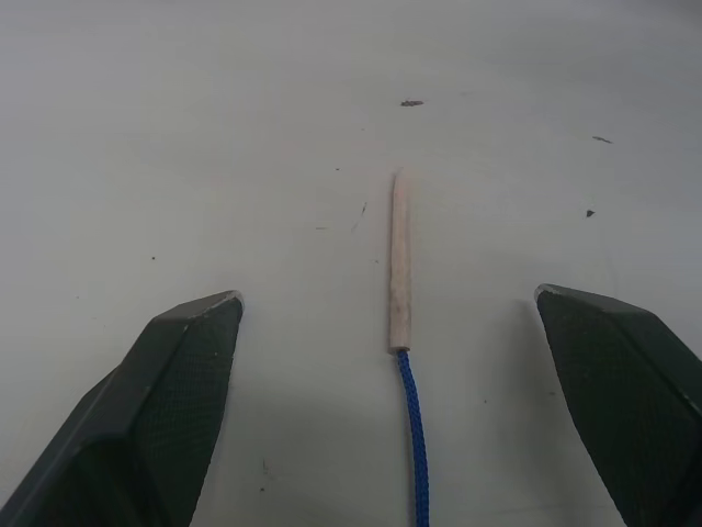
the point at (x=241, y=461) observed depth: 8.7 centimeters
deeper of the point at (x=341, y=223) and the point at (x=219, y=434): The point at (x=341, y=223)
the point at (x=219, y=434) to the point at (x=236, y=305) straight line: 2.8 centimeters
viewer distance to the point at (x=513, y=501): 8.3 centimeters
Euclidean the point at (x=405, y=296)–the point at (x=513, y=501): 4.7 centimeters
